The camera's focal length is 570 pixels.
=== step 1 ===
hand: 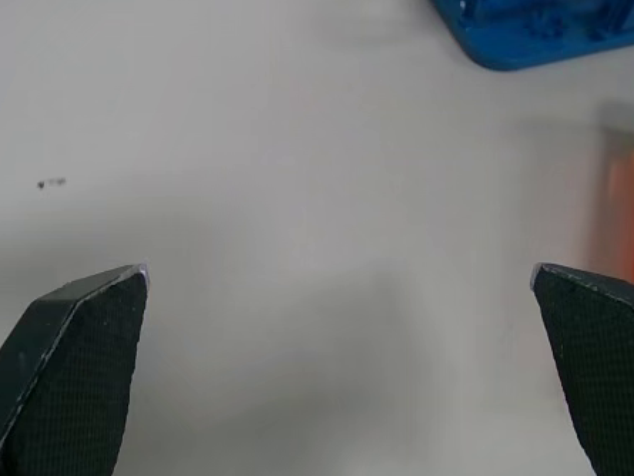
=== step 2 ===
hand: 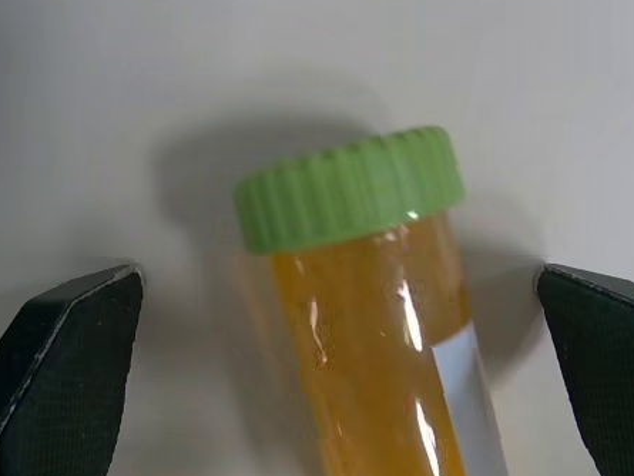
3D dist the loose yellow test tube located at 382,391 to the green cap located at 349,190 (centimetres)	3.0
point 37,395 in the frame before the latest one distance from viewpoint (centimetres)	6.2
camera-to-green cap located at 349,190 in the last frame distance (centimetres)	7.9
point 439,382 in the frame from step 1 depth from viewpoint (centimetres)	13.7
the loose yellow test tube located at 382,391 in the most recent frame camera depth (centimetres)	8.4
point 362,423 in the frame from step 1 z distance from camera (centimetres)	13.2
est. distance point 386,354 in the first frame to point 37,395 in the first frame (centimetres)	9.4
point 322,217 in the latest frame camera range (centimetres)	8.0
